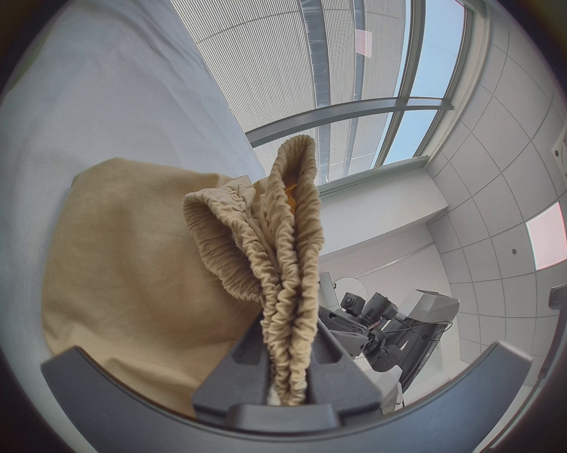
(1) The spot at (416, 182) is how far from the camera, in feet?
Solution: 6.0ft
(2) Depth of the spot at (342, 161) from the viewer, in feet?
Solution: 5.6ft
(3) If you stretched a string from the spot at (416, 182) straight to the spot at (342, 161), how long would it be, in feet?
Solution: 4.4ft
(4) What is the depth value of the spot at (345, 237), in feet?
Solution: 6.2ft
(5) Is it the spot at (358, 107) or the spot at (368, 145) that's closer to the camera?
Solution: the spot at (358, 107)
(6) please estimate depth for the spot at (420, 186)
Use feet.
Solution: 5.9ft
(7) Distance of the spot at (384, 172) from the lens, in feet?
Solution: 6.0ft
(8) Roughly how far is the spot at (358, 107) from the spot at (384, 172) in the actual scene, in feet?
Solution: 3.7ft
